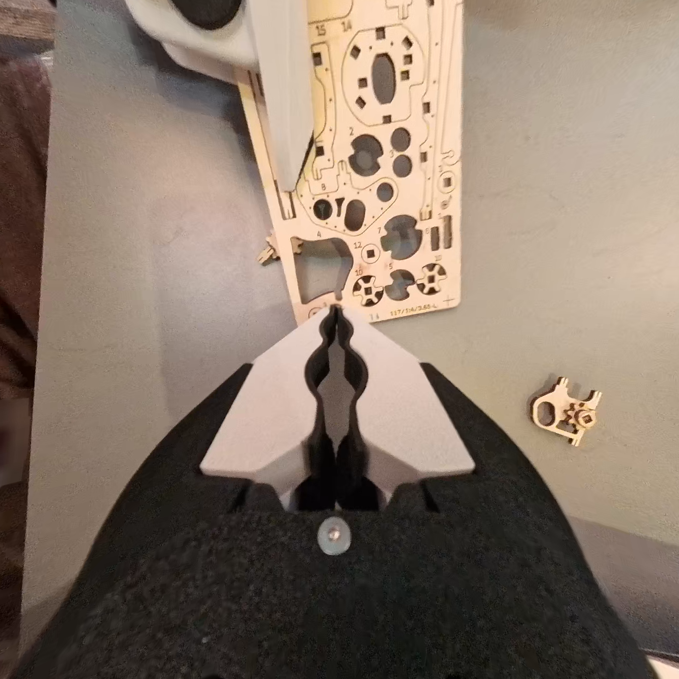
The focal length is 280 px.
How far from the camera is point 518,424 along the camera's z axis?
0.547 feet

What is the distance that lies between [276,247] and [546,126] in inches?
6.63

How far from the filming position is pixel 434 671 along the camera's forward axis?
37 millimetres

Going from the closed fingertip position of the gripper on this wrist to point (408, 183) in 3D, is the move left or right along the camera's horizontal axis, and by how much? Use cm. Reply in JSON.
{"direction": "right", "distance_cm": 3.3}

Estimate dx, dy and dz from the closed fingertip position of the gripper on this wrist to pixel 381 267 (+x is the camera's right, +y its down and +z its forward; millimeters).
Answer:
(23, -23, -4)

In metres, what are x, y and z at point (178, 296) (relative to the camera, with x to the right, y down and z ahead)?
(-0.087, -0.023, 0.155)

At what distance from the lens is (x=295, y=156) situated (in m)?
0.117

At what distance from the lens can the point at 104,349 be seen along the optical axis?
153 millimetres

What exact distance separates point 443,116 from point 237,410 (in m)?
0.142

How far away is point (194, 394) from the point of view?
156mm

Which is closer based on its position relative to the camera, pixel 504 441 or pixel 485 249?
pixel 504 441

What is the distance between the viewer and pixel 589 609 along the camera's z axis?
4.4 cm

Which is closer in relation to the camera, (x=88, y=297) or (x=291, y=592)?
(x=291, y=592)

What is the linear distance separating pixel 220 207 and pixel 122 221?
5.2 centimetres

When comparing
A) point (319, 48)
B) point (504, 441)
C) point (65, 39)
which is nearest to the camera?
point (504, 441)

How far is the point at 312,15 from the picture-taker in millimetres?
104

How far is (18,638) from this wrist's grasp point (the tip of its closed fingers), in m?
0.254

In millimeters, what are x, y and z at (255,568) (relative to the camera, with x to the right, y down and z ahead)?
(-14, 37, 46)

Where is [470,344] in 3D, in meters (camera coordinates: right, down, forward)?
(0.075, 0.003, 0.164)

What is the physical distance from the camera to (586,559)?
6.71 inches

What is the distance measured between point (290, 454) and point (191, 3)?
0.142 metres

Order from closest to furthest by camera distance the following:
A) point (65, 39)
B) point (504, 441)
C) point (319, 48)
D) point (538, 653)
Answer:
point (538, 653)
point (504, 441)
point (319, 48)
point (65, 39)

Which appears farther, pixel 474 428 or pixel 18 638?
pixel 18 638

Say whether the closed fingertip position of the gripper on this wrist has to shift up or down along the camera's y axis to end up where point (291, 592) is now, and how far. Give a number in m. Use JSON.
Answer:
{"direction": "down", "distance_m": 0.053}

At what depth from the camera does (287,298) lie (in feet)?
0.518

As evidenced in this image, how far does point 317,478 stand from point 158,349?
11.3 cm

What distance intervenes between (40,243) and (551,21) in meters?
0.317
